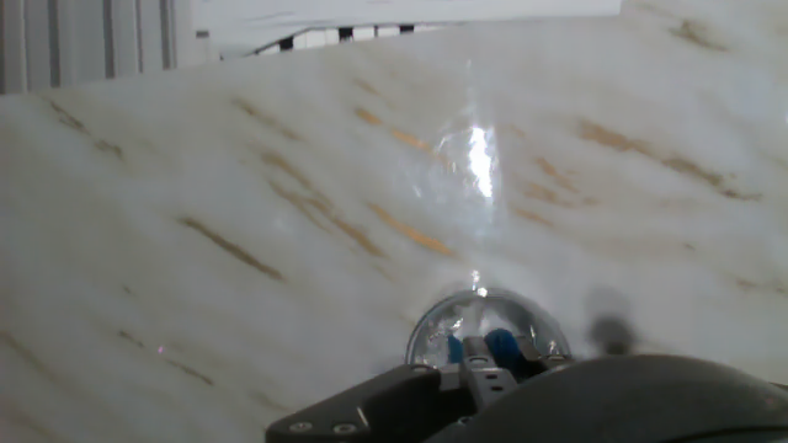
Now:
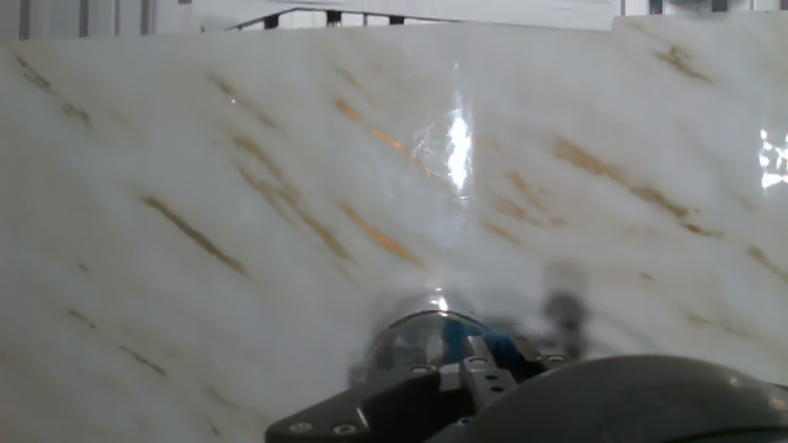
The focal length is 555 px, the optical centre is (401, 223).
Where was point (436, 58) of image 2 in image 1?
[448, 55]
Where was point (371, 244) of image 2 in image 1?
[403, 244]
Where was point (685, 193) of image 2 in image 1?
[717, 160]
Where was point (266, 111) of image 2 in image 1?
[289, 126]
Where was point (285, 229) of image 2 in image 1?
[318, 238]
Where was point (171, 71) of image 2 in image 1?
[197, 99]
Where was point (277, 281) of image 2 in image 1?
[316, 289]
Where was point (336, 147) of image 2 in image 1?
[360, 152]
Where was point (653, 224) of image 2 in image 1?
[687, 195]
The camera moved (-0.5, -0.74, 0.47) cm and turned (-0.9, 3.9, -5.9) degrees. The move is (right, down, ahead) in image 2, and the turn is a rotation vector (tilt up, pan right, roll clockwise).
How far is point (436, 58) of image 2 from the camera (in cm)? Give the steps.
In image 1: (448, 55)
Lens distortion: small
Without the rotation = (448, 55) rotated by (0.9, -3.9, 5.9) degrees = (428, 50)
Disparity in x = 428 - 436 = -8 px, too small to triangulate
Estimated depth ≈ 39.2 cm
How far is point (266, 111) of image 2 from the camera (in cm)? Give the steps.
In image 1: (289, 126)
Lens distortion: small
Without the rotation = (289, 126) rotated by (0.9, -3.9, 5.9) degrees = (260, 102)
Disparity in y = 102 - 111 = -9 px, too small to triangulate
Estimated depth ≈ 39.1 cm
